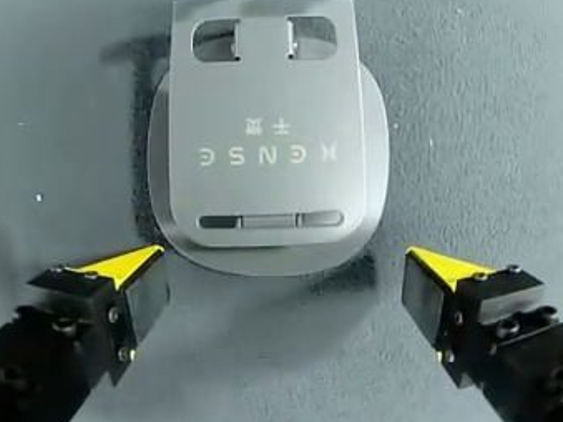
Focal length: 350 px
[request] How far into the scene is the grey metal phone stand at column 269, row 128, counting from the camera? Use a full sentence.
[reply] Measured from the camera, the grey metal phone stand at column 269, row 128 is 9.9 cm away.
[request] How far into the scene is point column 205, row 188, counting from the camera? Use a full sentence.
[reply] Measured from the camera, point column 205, row 188 is 10.1 cm away.
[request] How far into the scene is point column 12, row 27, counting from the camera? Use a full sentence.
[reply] Measured from the camera, point column 12, row 27 is 10.9 cm away.
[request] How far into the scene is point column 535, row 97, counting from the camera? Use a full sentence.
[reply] Measured from the camera, point column 535, row 97 is 11.6 cm away.
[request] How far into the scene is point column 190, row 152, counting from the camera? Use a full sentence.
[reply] Measured from the camera, point column 190, row 152 is 10.0 cm away.
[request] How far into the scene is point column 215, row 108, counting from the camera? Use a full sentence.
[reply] Measured from the camera, point column 215, row 108 is 9.8 cm away.
